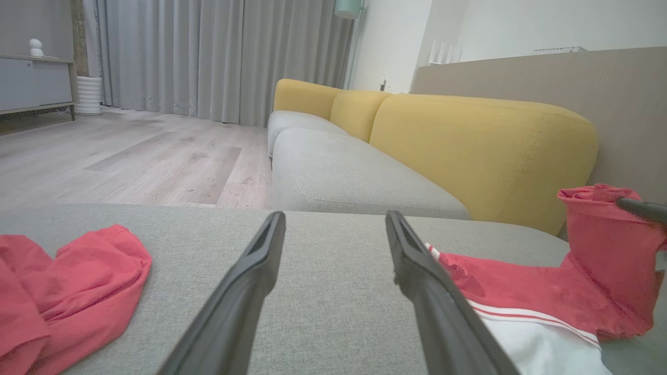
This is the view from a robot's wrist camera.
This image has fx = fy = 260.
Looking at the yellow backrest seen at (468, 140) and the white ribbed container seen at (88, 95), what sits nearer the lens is the yellow backrest.
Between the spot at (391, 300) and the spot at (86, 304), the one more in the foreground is the spot at (86, 304).
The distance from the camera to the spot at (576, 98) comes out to 0.825 meters.
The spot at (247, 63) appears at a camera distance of 3.176 meters.
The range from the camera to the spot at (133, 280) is 0.220 meters.
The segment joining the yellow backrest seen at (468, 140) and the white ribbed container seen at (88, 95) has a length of 3.224 meters.
